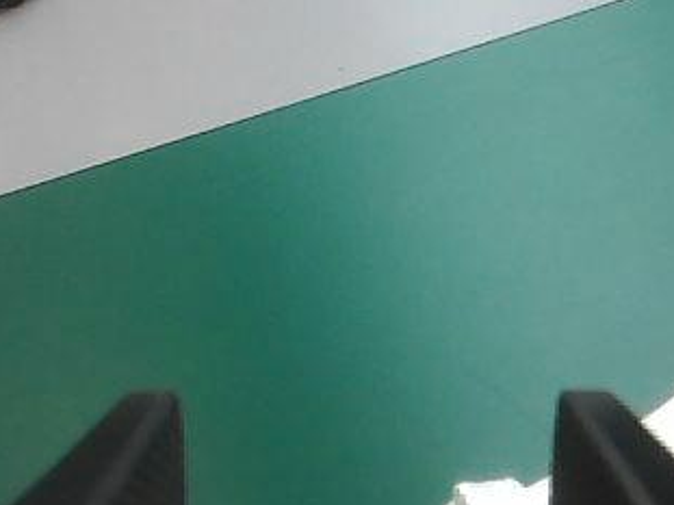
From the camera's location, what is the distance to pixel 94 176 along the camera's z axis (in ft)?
2.52

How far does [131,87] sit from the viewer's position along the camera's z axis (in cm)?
203.6

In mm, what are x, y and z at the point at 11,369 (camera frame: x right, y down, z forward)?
(-204, 73, 688)

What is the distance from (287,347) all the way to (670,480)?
553mm

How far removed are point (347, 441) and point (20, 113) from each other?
1.64 meters

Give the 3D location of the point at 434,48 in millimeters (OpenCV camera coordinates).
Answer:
(173, -363, 1881)

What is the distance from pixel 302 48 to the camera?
197.2 centimetres

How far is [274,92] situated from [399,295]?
4.353 feet

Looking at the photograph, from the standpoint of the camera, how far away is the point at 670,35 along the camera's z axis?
0.70m

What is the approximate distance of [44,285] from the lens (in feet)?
2.37

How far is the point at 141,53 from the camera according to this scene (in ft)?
6.86

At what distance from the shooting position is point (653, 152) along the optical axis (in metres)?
0.65

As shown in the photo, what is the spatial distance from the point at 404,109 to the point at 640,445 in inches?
25.02

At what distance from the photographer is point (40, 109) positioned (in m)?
2.07

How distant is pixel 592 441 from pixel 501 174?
0.58 m

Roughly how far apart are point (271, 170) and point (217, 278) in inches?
3.52

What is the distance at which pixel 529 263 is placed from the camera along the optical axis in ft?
2.08

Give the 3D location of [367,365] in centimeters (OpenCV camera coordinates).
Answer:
(1.8, 6.5, 62.3)
